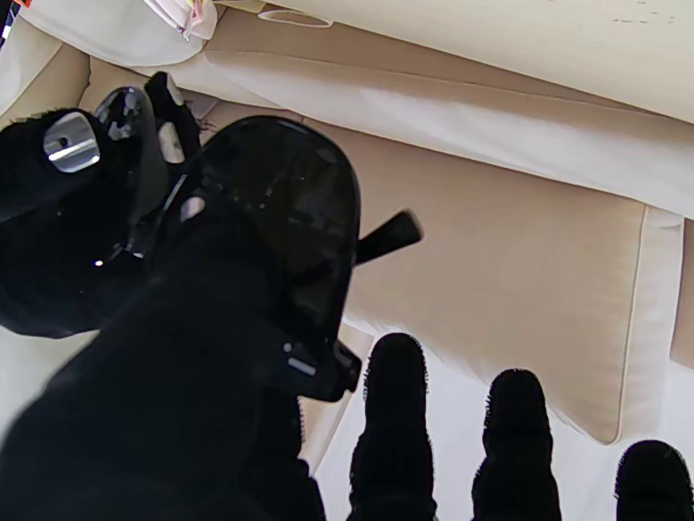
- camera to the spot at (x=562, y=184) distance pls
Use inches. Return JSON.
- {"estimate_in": 17.6}
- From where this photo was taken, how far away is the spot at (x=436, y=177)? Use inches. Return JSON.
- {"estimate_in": 20.3}
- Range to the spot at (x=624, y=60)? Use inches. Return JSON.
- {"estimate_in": 13.7}
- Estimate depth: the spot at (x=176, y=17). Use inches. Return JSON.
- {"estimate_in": 16.5}
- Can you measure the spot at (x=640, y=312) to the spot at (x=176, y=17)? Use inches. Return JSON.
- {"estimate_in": 18.1}
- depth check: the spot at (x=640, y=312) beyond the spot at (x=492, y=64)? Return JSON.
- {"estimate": false}
